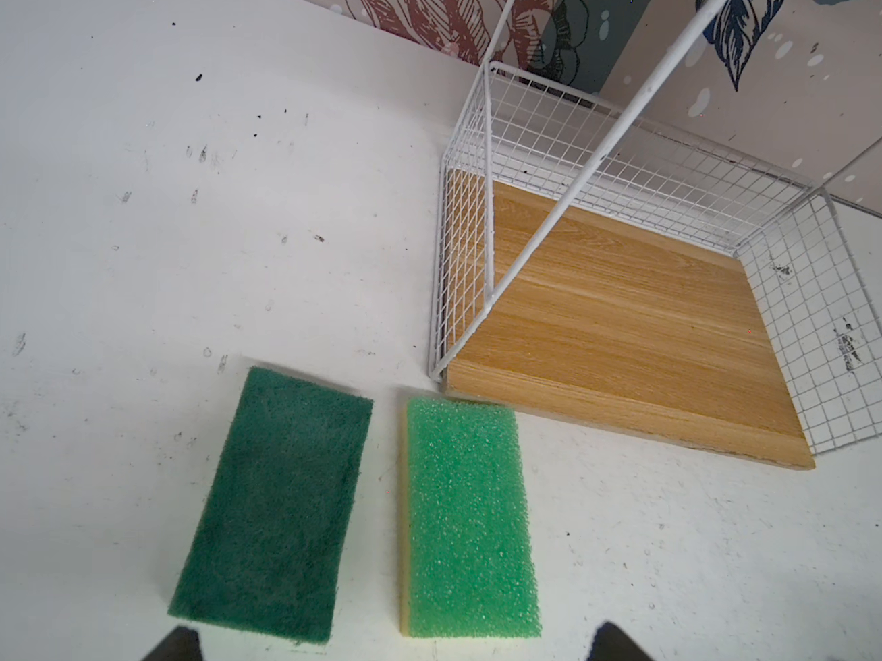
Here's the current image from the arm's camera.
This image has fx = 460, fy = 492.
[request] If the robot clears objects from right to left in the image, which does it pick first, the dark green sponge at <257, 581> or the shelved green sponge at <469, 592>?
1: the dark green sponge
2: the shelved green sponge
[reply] 2: the shelved green sponge
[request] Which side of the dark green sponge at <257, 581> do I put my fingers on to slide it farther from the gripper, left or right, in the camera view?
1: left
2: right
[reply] 2: right
